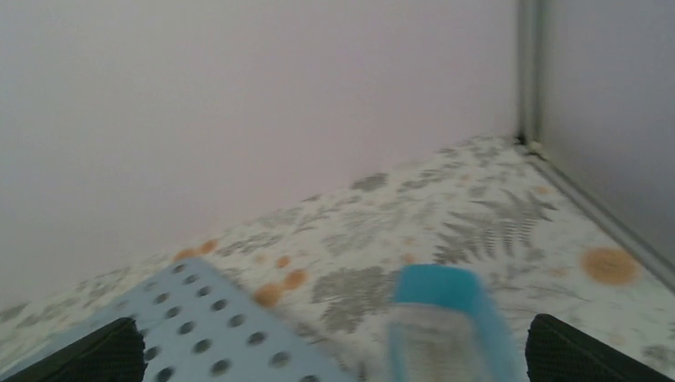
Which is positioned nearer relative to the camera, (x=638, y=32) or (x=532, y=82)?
(x=638, y=32)

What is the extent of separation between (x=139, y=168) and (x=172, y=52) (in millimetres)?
166

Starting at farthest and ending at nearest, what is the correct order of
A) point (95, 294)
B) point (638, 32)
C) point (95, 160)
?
point (95, 294) > point (95, 160) > point (638, 32)

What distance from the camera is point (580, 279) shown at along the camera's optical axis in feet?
1.215

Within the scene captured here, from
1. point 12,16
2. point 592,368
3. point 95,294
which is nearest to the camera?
point 592,368

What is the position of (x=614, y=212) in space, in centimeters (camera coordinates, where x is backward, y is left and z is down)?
(-42.4, -30.1, 2.4)

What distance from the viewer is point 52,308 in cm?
57.5

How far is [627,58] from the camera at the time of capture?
37.5 centimetres

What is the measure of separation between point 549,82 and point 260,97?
0.370m

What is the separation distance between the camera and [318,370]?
0.376m

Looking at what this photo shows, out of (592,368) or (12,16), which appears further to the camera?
(12,16)

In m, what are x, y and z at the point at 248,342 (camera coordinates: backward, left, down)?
(-0.425, 0.100, 0.170)

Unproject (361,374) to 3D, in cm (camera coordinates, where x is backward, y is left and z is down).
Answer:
(-36.1, -2.3, 17.3)

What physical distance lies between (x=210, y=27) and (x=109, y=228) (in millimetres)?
329

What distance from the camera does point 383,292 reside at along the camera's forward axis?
1.395 ft

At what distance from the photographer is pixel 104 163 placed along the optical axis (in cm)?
50.0

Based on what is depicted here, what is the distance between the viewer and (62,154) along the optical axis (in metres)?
0.483

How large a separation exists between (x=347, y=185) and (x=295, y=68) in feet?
0.637

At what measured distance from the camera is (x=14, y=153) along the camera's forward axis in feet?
1.542

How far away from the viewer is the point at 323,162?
563mm

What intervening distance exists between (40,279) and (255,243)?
0.355 m

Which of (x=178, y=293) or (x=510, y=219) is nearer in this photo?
(x=510, y=219)

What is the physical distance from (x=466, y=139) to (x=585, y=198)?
0.187 meters
